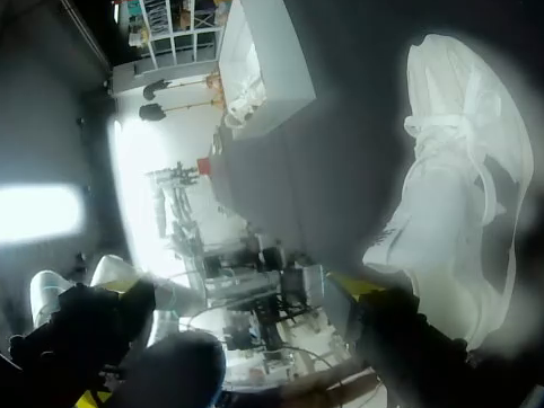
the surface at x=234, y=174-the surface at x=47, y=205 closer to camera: The surface at x=234, y=174
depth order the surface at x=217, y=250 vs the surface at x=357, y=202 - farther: The surface at x=217, y=250
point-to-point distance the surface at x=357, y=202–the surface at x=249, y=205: 0.89 m
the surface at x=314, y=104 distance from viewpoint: 0.42 m
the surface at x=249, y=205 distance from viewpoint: 1.23 m
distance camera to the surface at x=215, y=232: 4.44 m
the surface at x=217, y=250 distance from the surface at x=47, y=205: 2.87 m
